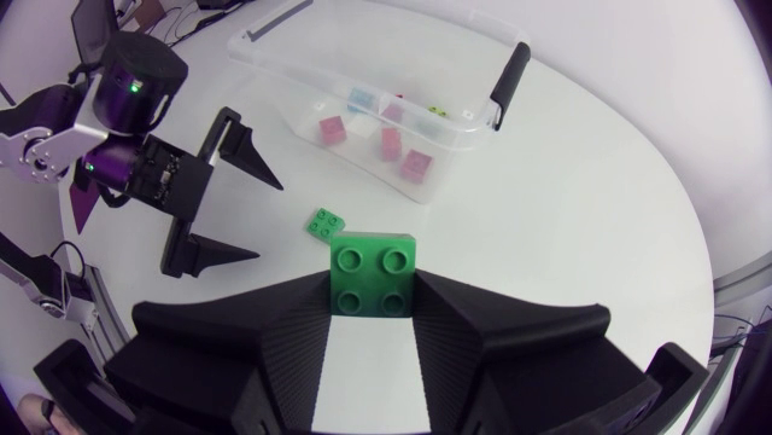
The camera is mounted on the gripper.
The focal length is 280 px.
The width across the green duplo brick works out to 3 centimetres.
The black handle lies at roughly 18 centimetres from the camera.
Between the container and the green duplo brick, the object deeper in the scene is the container.
